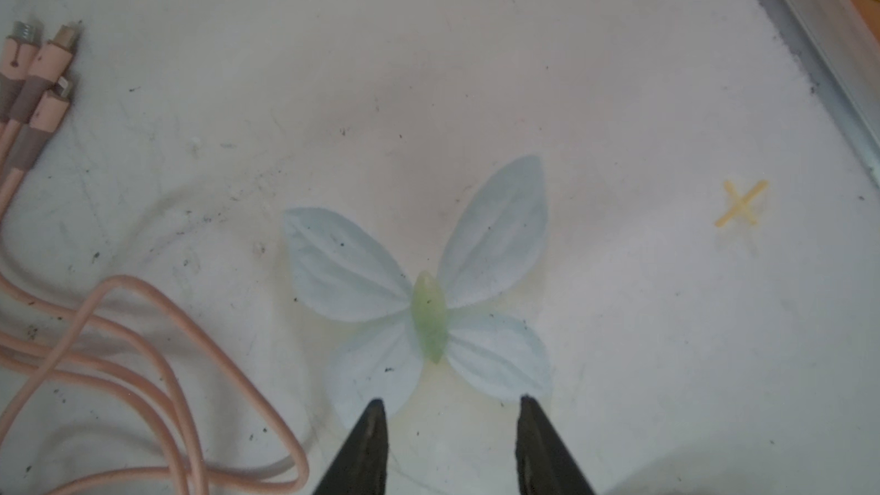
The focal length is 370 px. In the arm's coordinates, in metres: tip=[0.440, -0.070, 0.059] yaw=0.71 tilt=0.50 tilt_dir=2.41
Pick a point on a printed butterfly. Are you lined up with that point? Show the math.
Printed butterfly: at (425, 309)
Going straight down, the gripper lands at: (456, 349)
Gap right in the picture: about -0.012 m
Gap up in the picture: about 0.014 m
Picture right, in the arm's axes = (cos(yaw), sin(yaw)) = (cos(0.71), sin(0.71)) = (0.758, 0.652)
Picture up, in the arm's axes = (-sin(yaw), cos(yaw)) = (-0.652, 0.758)
Move = gap right * picture right + gap up * picture up = -0.012 * (0.758, 0.652) + 0.014 * (-0.652, 0.758) = (-0.018, 0.003) m
New position = tip + move = (0.440, -0.070) + (-0.018, 0.003) = (0.422, -0.067) m
Length of the move = sqrt((-0.018)^2 + 0.003^2) = 0.018 m
Lined up (within 0.02 m)? 0.018 < 0.02, so yes
